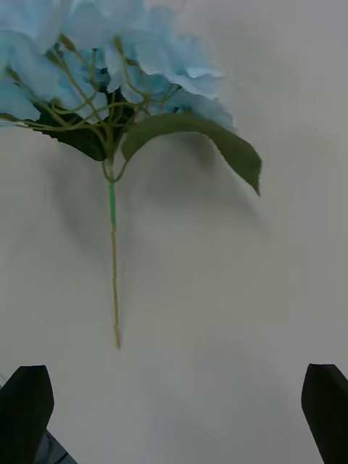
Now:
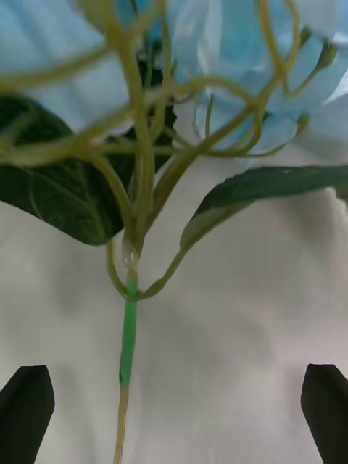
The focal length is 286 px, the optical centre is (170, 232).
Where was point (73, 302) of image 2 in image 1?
[97, 204]
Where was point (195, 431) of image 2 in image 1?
[154, 266]
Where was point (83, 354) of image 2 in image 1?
[102, 230]
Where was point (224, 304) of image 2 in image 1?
[164, 200]
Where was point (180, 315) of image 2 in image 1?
[145, 207]
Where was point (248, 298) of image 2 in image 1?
[175, 196]
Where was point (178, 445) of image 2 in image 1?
[147, 273]
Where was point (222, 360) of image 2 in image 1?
[165, 228]
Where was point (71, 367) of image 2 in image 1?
[97, 236]
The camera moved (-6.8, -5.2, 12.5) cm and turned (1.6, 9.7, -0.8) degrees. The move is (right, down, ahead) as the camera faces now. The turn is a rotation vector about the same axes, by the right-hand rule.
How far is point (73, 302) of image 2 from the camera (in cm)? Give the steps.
In image 1: (97, 204)
Lens distortion: small
With the camera's turn undone = (97, 204) rotated by (-1.6, -9.7, 0.8) degrees = (43, 209)
Parallax in y = 209 − 302 = -93 px
Pixels from centre = 209 − 232 = -23 px
Depth = (focal length × move down − pixels from centre × move ahead) / parallax = (286 × (-5.2) − (-23) × 12.5) / (-93) = (-1487.2 − (-287.5)) / (-93) = -1199.7 / (-93) = 12.9 cm
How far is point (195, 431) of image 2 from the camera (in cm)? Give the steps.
In image 1: (154, 266)
Lens distortion: small
With the camera's turn undone = (154, 266) rotated by (-1.6, -9.7, 0.8) degrees = (104, 275)
Parallax in y = 275 − 431 = -156 px
Pixels from centre = 275 − 232 = 43 px
Depth = (focal length × move down − pixels from centre × move ahead) / parallax = (286 × (-5.2) − 43 × 12.5) / (-156) = (-1487.2 − 537.5) / (-156) = -2024.7 / (-156) = 13.0 cm
